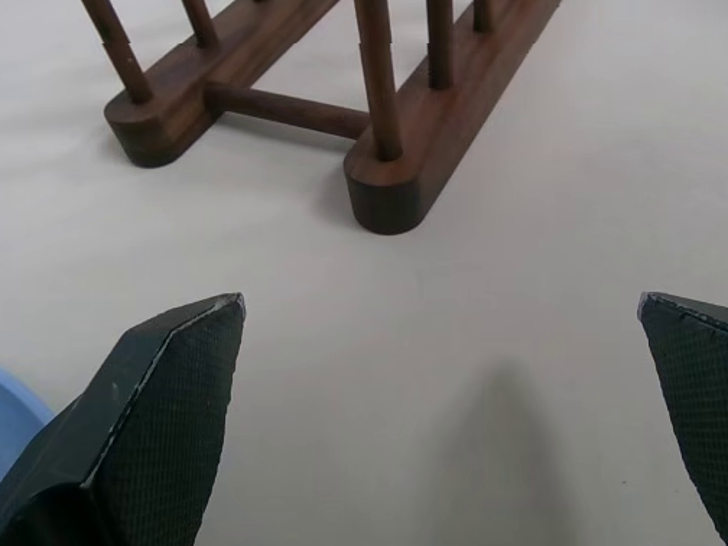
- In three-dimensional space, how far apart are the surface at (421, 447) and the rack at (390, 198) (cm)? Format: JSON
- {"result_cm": 6.5}
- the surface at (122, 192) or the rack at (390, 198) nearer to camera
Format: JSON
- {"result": "rack at (390, 198)"}
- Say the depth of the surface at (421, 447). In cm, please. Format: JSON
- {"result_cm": 11.9}
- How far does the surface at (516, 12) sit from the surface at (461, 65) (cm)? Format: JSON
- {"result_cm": 4.0}
